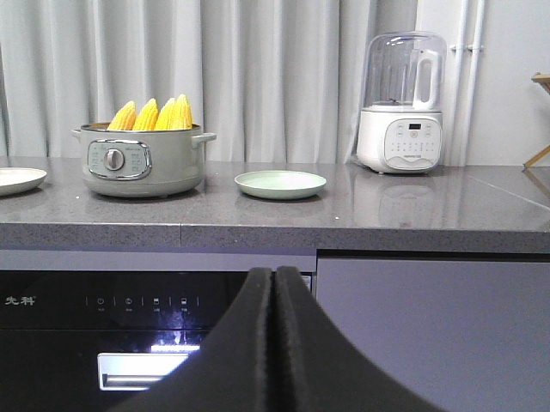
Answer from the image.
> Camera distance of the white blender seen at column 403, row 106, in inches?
44.4 in
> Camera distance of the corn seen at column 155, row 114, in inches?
38.2 in
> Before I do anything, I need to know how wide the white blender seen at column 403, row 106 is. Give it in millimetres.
228 mm
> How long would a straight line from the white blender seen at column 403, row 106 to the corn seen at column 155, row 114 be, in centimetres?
63.0 cm
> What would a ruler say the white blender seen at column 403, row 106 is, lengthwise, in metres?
0.358 m
